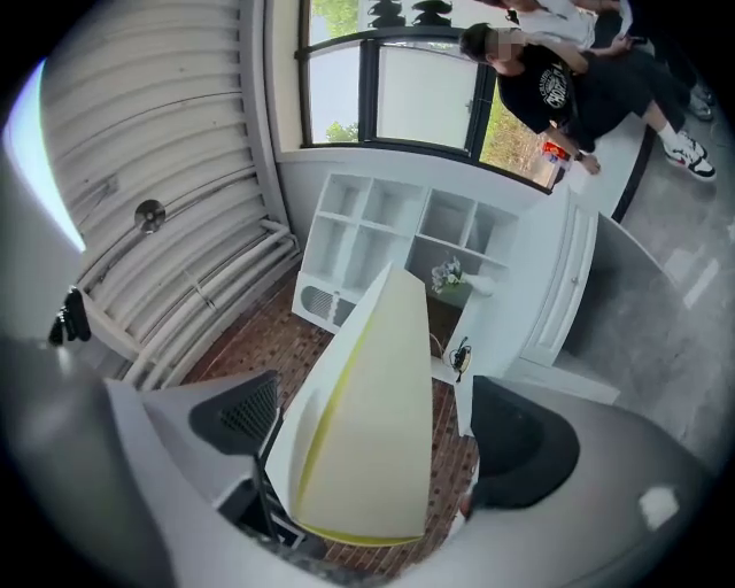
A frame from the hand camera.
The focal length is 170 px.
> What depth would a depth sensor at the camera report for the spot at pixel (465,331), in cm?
96.9cm.
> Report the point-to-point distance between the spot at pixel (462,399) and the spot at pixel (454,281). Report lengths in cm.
55.4cm.
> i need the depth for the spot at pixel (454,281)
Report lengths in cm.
80.0cm.
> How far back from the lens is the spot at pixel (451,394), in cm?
97.0cm.
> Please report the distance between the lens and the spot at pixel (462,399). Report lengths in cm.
65.7cm.
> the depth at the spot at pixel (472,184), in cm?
82.7cm.
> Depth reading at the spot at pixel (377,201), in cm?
102.6cm.
